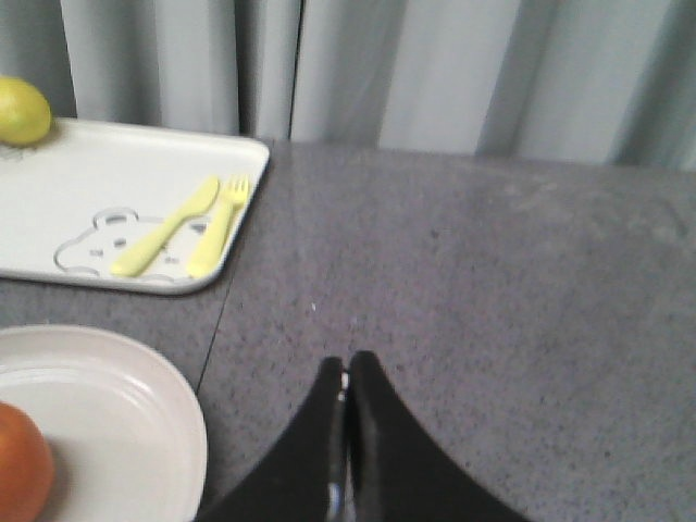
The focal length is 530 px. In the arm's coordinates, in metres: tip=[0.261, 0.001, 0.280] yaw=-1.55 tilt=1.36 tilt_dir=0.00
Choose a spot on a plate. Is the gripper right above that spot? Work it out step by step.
Plate: at (116, 413)
Spot straight below the gripper: below the picture
Gap right in the picture ≈ -0.123 m
Gap up in the picture ≈ 0.122 m
Picture right, in the arm's axes = (cos(yaw), sin(yaw)) = (cos(-1.55), sin(-1.55)) = (0.021, -1.000)
Picture up, in the arm's axes = (-sin(yaw), cos(yaw)) = (1.000, 0.021)
Move = gap right × picture right + gap up × picture up = -0.123 × (0.021, -1.000) + 0.122 × (1.000, 0.021) = (0.119, 0.126) m
Target = tip + move = (0.261, 0.001) + (0.119, 0.126) = (0.380, 0.127) m
Distance to move = √(0.119² + 0.126²) = 0.173 m
Lined up (within 0.02 m)? 0.173 ≥ 0.02, so no
